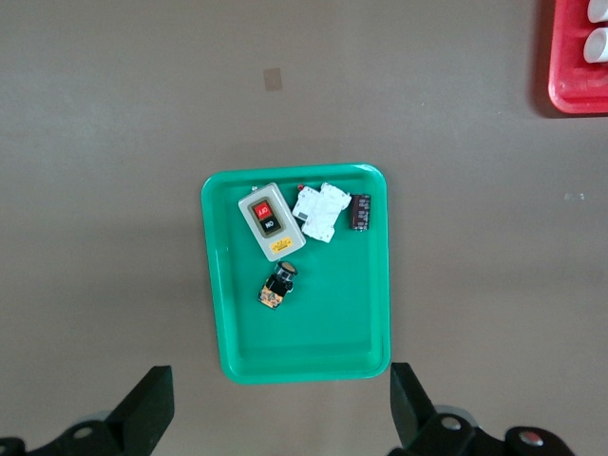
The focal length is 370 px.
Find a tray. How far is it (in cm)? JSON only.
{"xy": [328, 332], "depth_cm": 59.2}
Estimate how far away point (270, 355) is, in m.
0.60
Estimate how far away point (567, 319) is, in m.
0.59
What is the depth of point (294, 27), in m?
0.51
